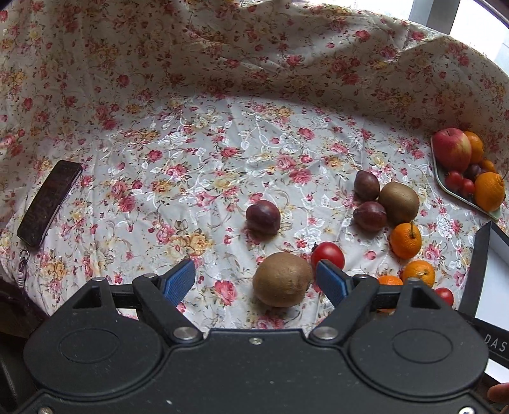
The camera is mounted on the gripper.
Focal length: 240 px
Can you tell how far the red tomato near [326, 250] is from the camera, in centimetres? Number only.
22.7
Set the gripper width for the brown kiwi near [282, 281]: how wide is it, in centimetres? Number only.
4.8
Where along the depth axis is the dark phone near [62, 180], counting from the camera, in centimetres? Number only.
28.9
